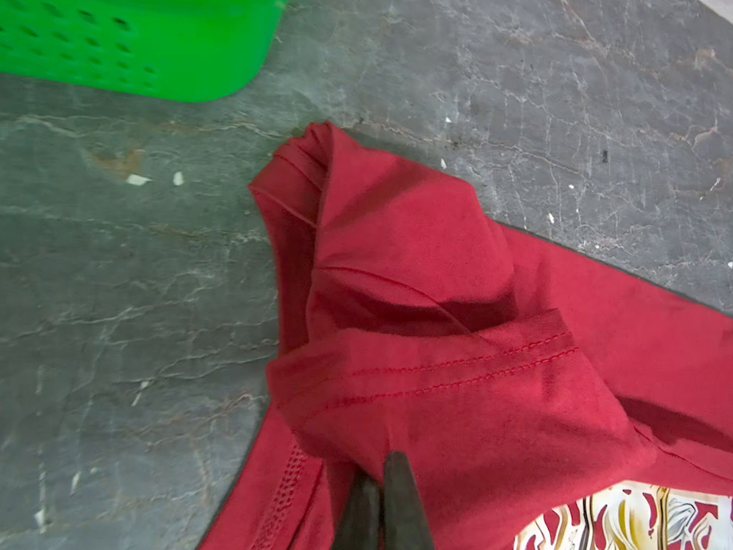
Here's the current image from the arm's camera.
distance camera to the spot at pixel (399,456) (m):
0.093
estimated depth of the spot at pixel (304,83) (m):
0.172
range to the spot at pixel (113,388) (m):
0.133
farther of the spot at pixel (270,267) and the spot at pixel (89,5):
spot at pixel (270,267)
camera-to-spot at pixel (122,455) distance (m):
0.131
